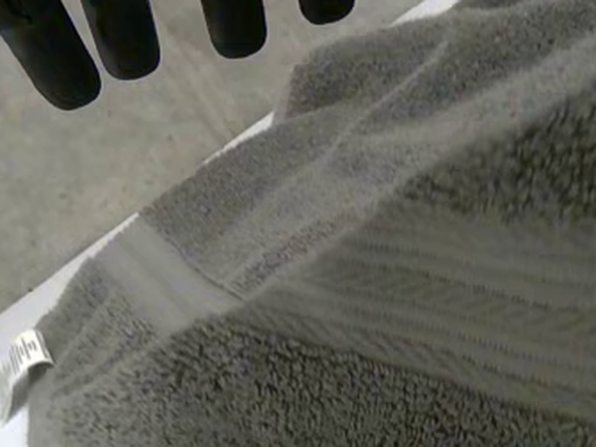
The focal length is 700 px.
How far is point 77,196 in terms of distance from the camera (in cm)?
63.6

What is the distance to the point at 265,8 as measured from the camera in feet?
2.280

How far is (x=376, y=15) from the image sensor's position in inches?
29.32

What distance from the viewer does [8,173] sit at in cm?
61.1

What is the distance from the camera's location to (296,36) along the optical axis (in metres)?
0.709

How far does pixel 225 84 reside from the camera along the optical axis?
2.245ft

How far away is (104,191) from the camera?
0.645 m
